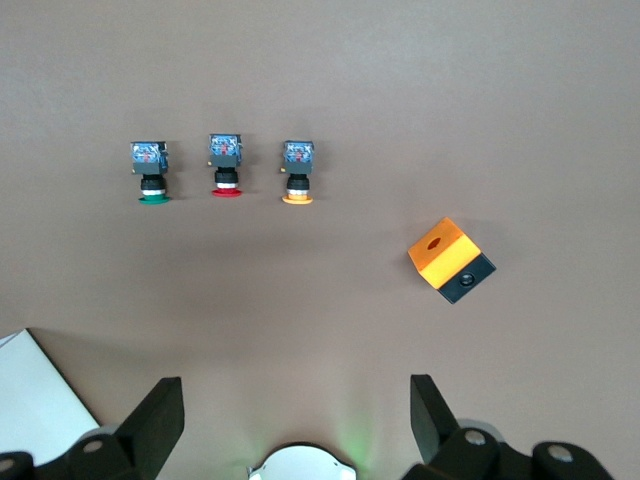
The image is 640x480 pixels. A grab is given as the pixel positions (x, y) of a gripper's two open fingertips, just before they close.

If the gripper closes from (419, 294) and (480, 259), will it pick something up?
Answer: No

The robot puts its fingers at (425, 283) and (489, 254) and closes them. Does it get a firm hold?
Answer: Yes

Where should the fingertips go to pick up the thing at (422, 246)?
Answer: [[419, 277], [484, 247]]

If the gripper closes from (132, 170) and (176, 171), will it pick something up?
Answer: Yes

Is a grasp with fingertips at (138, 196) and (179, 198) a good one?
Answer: Yes

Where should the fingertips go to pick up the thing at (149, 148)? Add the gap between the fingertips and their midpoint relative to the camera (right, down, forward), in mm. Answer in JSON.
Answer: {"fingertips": [[141, 136], [173, 202]], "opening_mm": 90, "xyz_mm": [-212, -92, 497]}

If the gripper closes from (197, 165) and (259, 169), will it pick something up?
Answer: Yes

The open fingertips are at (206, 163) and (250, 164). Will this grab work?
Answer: Yes

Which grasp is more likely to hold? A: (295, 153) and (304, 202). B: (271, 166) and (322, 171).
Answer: B

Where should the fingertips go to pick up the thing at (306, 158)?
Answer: [[274, 168], [320, 171]]

